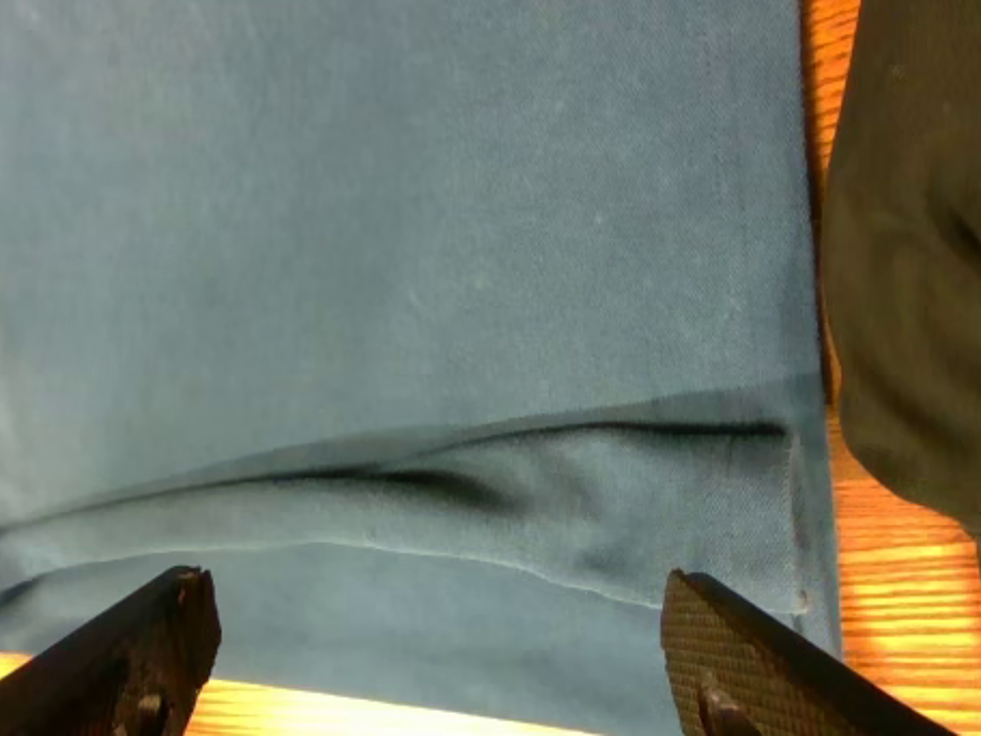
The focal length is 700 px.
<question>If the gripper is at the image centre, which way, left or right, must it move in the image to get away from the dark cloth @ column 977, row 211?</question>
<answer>left</answer>
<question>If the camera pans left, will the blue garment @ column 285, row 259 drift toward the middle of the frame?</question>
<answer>yes</answer>
